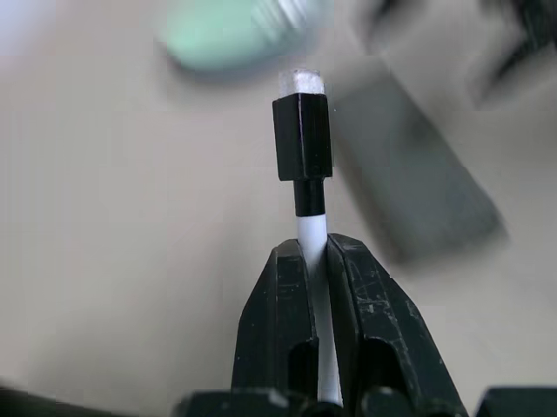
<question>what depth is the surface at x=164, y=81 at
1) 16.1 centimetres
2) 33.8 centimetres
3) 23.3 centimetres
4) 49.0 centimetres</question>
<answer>2) 33.8 centimetres</answer>
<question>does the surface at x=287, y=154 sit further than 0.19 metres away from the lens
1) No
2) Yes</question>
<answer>1) No</answer>
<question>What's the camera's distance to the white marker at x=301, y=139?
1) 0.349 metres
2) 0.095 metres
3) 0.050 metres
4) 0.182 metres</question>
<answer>2) 0.095 metres</answer>
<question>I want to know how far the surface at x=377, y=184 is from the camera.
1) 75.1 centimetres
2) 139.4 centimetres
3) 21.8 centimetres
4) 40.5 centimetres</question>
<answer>3) 21.8 centimetres</answer>
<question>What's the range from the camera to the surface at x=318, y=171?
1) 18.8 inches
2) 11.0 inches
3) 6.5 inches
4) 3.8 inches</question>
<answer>4) 3.8 inches</answer>
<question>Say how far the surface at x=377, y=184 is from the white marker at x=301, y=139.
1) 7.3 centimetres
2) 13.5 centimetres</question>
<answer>2) 13.5 centimetres</answer>
